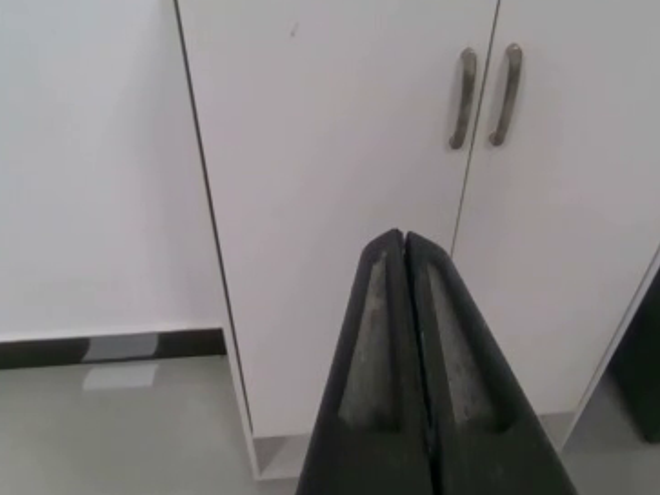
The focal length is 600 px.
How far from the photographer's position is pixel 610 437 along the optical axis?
1072 mm

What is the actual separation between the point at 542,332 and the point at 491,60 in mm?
441

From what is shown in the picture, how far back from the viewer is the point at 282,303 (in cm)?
76.5

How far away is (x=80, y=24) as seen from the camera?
0.74 meters

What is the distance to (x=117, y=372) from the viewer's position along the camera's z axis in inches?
43.68

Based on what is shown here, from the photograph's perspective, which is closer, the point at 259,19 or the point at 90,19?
the point at 259,19

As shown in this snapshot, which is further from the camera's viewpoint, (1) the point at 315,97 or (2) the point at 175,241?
(2) the point at 175,241

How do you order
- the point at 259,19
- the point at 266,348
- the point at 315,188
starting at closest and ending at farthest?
the point at 259,19 < the point at 315,188 < the point at 266,348

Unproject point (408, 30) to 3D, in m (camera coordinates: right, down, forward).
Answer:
(0.070, -0.194, 0.536)

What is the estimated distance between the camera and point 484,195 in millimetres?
670

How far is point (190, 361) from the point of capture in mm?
1132

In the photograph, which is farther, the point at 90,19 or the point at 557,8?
the point at 90,19

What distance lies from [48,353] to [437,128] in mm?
852

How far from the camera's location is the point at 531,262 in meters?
0.75

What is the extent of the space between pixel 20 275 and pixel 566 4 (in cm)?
88.3

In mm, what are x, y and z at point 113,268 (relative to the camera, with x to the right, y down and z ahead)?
(-356, 36, 987)

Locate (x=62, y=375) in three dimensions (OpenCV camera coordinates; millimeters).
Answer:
(-495, 239, 1100)

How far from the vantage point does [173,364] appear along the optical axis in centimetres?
112.4

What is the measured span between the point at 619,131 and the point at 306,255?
0.38 m

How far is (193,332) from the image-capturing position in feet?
3.59

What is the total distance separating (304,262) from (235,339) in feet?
0.53

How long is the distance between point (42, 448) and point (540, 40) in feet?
3.21

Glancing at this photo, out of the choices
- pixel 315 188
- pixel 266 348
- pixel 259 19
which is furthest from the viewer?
pixel 266 348
